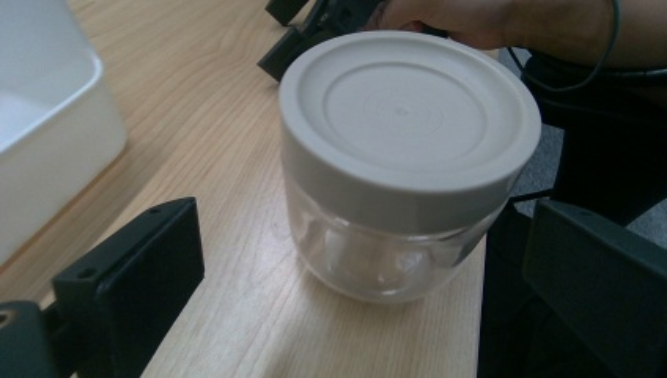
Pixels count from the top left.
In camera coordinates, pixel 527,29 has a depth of 22.9 centimetres.
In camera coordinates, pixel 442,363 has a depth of 13.7 centimetres.
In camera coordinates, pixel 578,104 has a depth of 24.2 centimetres.
